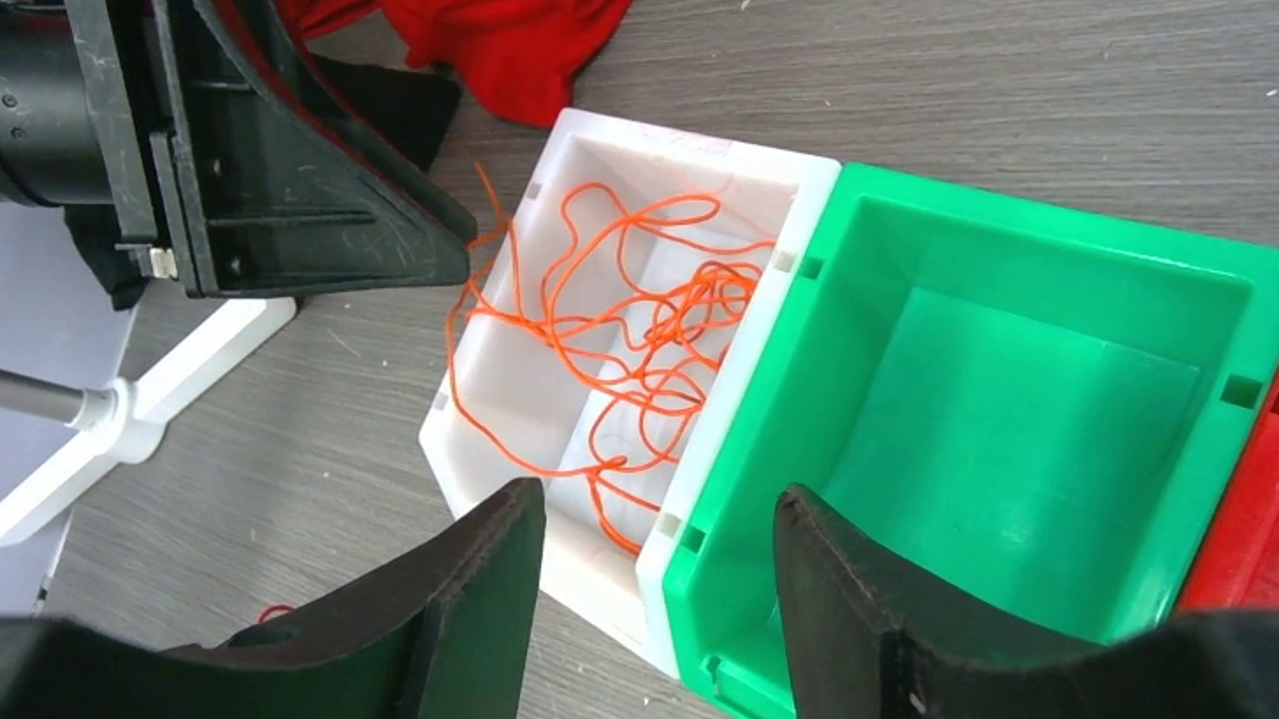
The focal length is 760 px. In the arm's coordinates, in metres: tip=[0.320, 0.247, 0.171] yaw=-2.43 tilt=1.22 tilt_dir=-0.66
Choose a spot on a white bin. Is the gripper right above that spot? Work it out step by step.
White bin: at (526, 398)
Spot straight below the gripper: (863, 563)
Error right in the image ≈ -0.126 m
Error up in the image ≈ 0.071 m
Image right, in the arm's axes = (cos(yaw), sin(yaw)) = (cos(-2.43), sin(-2.43)) = (-0.757, -0.653)
Image up, in the arm's axes = (-sin(yaw), cos(yaw)) = (0.653, -0.757)
Move = error right · image right + error up · image up = -0.126 · (-0.757, -0.653) + 0.071 · (0.653, -0.757) = (0.142, 0.029) m
Goal = tip + move = (0.320, 0.247) + (0.142, 0.029) = (0.462, 0.276) m
Distance to move = √(0.142² + 0.029²) = 0.145 m
Lined up (within 0.02 m)? 0.145 ≥ 0.02, so no
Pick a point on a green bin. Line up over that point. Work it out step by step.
Green bin: at (1021, 354)
Spot straight below the gripper: (863, 563)
Error right in the image ≈ 0.062 m
Error up in the image ≈ 0.069 m
Image right, in the arm's axes = (cos(yaw), sin(yaw)) = (cos(-2.43), sin(-2.43)) = (-0.757, -0.653)
Image up, in the arm's axes = (-sin(yaw), cos(yaw)) = (0.653, -0.757)
Move = error right · image right + error up · image up = 0.062 · (-0.757, -0.653) + 0.069 · (0.653, -0.757) = (-0.002, -0.093) m
Goal = tip + move = (0.320, 0.247) + (-0.002, -0.093) = (0.318, 0.154) m
Distance to move = √((-0.002)² + (-0.093)²) = 0.093 m
Lined up already (within 0.02 m)? 0.093 ≥ 0.02, so no
